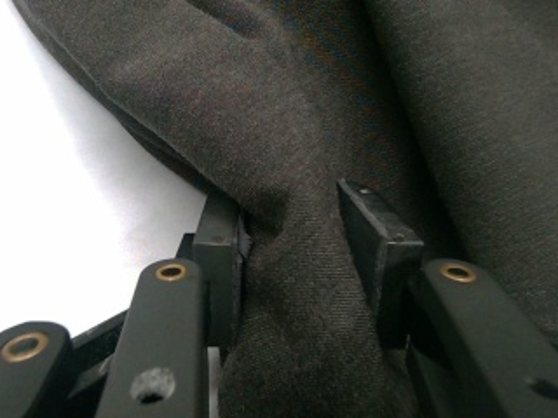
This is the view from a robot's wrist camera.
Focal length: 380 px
- depth at point (20,138): 134 mm.
- distance camera to point (6,32): 151 mm.
- estimated depth of point (210,143): 87 mm.
